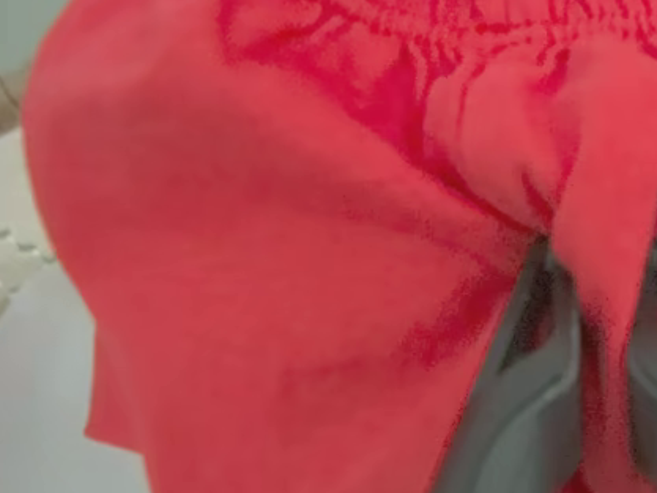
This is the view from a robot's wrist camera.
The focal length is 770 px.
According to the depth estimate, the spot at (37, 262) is 283 mm from the camera.
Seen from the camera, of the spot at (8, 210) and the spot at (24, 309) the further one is the spot at (24, 309).
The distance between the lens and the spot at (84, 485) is 285 mm.
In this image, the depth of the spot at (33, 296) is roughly 288 mm.
